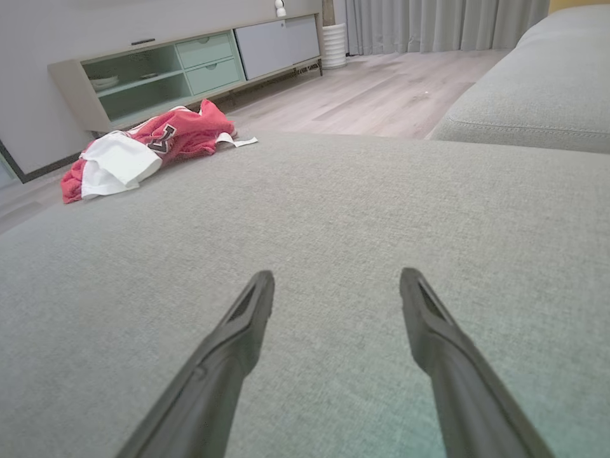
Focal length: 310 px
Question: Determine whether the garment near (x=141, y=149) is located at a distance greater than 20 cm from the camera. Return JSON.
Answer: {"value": true}

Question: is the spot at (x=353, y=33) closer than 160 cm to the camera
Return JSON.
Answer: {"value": false}

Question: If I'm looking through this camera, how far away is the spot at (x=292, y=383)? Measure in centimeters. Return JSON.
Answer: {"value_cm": 14.5}

